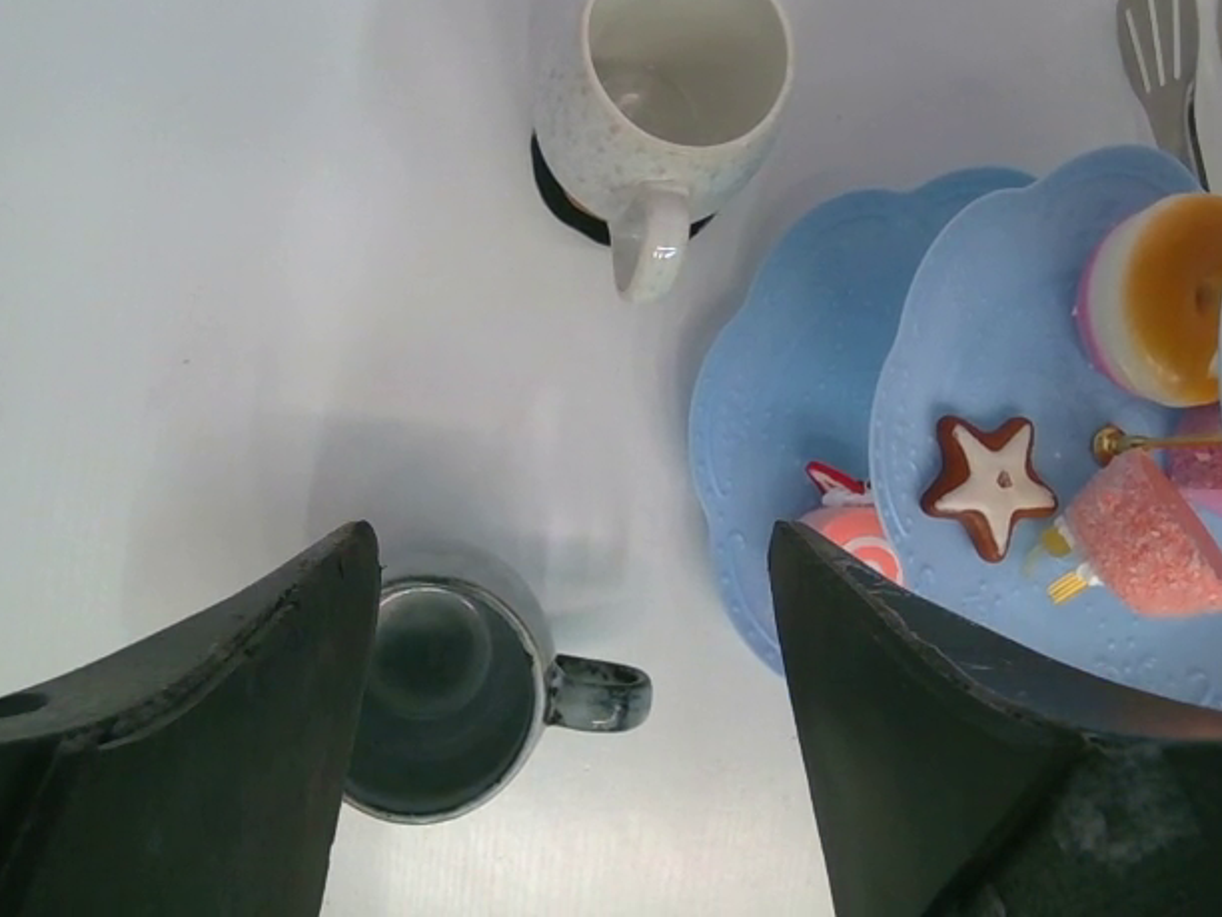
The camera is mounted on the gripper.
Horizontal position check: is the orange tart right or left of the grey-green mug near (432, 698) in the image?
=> Right.
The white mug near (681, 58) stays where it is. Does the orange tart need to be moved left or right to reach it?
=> Left.
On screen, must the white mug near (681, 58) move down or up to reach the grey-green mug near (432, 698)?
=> Down.
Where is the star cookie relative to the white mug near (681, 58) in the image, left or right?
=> Right.
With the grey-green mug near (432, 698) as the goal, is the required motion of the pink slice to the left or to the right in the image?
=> Left.
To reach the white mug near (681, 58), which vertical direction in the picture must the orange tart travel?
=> Up.
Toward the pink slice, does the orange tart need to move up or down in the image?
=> Down.
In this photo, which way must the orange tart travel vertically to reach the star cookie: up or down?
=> Down.
